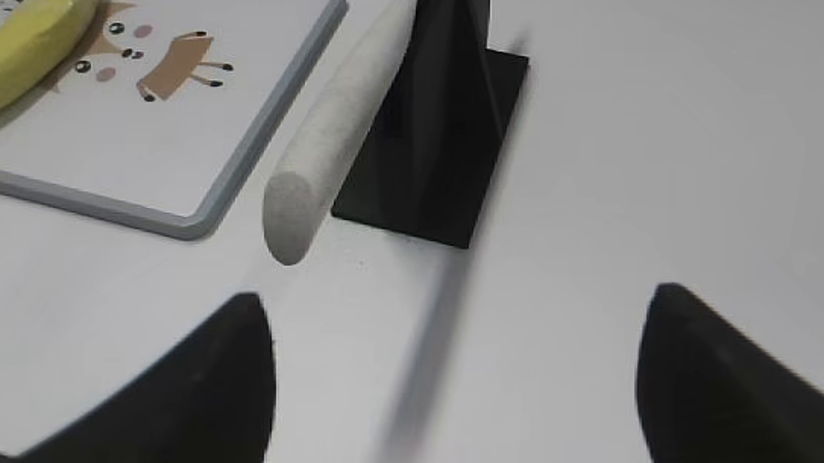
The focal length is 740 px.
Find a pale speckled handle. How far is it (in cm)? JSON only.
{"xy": [308, 176], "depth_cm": 23.1}
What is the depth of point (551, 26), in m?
0.500
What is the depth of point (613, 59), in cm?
48.2
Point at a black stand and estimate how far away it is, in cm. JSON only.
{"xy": [421, 176], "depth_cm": 37.9}
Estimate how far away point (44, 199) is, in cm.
39.6
